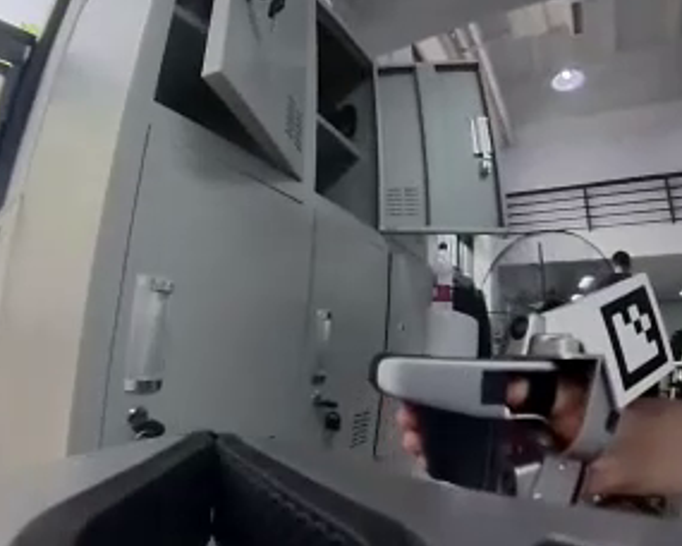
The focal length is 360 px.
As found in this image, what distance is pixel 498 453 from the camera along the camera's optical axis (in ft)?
0.777

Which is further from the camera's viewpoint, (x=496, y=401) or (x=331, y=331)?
(x=331, y=331)

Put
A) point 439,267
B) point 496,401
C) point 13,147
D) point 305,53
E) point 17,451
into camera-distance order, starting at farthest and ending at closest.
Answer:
1. point 439,267
2. point 13,147
3. point 305,53
4. point 17,451
5. point 496,401

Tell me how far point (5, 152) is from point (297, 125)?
0.754 metres

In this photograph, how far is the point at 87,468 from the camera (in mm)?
68

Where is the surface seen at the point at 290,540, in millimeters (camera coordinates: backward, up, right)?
(-74, -62, -7)

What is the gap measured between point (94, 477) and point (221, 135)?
0.382 m

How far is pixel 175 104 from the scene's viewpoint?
1.060 ft

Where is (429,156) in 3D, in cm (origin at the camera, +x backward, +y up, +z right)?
(-80.4, 24.8, 20.0)

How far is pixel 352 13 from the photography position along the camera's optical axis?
1.679 m

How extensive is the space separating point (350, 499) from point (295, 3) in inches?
25.85

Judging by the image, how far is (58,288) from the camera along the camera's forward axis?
26.0 cm

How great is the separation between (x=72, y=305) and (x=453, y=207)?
0.724 metres

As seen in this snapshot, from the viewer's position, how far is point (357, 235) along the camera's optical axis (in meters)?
0.662

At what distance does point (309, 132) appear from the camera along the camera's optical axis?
21.63 inches

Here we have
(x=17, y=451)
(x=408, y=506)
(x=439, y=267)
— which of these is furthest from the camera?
(x=439, y=267)

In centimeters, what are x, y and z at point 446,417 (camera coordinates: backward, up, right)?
(-22.7, -8.8, 6.8)

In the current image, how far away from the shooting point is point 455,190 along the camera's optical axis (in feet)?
2.578

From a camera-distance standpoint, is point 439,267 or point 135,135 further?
point 439,267

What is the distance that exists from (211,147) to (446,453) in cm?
35.3

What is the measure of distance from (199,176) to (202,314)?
0.477ft

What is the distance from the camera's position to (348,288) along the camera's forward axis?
0.620 m

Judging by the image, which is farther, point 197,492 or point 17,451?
point 17,451
